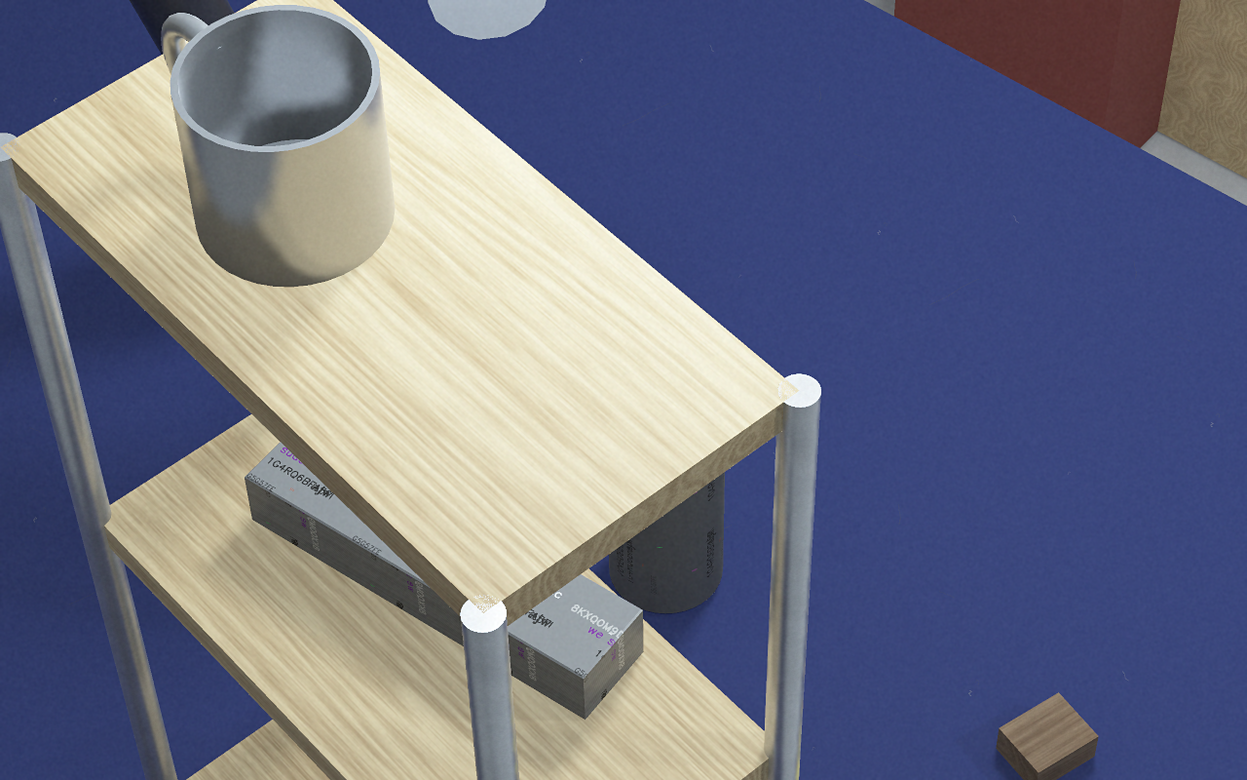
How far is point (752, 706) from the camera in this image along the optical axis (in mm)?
1642

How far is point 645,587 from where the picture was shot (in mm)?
1661

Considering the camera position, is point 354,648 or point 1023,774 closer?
point 354,648

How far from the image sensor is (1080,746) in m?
1.60

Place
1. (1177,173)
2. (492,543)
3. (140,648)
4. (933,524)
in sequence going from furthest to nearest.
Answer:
(1177,173) > (933,524) > (140,648) > (492,543)

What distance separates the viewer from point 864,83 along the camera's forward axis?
1.96 m

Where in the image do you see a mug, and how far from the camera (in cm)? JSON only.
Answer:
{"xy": [275, 101], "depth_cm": 118.1}

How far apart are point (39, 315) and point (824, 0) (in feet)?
2.84

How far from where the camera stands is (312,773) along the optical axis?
5.240ft

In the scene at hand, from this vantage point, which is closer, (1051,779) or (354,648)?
(354,648)

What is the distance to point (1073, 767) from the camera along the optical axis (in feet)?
5.28

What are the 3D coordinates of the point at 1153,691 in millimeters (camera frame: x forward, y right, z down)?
(1644, 298, 169)

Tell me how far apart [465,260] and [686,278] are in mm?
695

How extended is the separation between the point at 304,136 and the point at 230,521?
26.4 cm

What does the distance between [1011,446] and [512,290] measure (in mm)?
671

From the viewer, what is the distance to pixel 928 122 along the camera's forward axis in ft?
6.34

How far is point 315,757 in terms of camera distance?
1.32m

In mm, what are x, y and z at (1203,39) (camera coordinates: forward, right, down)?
(2810, 557, -336)
